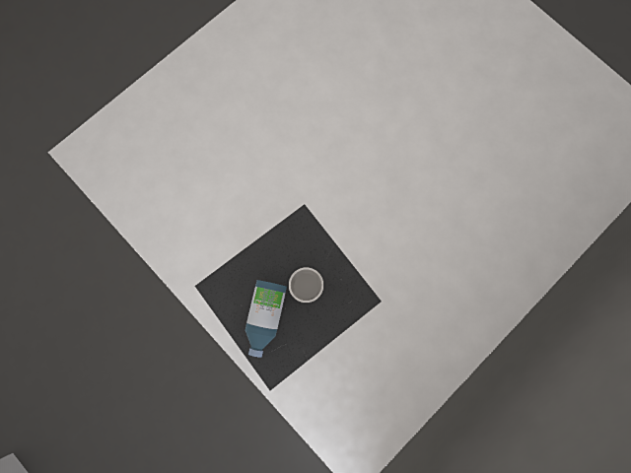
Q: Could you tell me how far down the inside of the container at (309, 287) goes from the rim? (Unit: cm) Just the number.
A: 6
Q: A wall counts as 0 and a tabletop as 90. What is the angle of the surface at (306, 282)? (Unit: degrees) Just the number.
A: 90
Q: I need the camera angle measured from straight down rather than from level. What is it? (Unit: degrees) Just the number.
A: 10
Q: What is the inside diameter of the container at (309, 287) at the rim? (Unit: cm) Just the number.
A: 7
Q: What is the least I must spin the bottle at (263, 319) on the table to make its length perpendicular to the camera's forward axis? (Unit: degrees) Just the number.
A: 78
